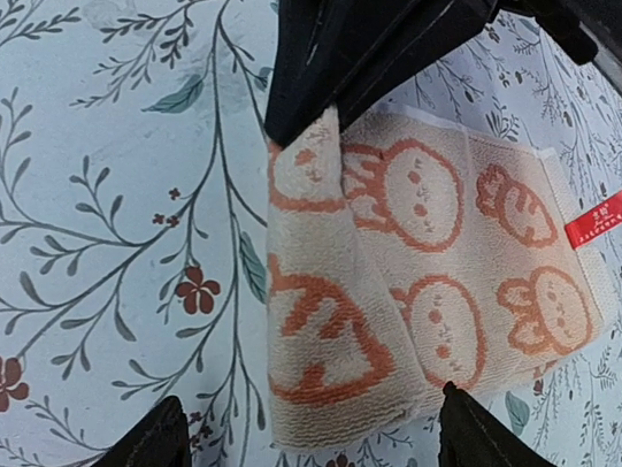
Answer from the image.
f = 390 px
Question: The spot at pixel (513, 332): how much farther than the loose roll near (325, 322) in centimeters? Digits only.
Answer: 5.7

Question: Tell me how far into the scene the spot at pixel (198, 2) sits, measured from the camera. Use centimeters. Digits only.
Answer: 14.7

Question: Depth reading at the spot at pixel (259, 134) in centimeters? Digits only.
Answer: 14.7

Question: In this photo, does the spot at pixel (263, 296) lie less than 6 cm from the point the shot was taken from? Write 1 for yes and 0 for no.
Answer: 0

Question: If I'm looking through this camera, how far away is the spot at pixel (197, 105) in centimeters? Digits only.
Answer: 13.8

Question: What depth would a depth sensor at the camera report for the spot at pixel (196, 100) in centimeters? Digits only.
Answer: 13.8

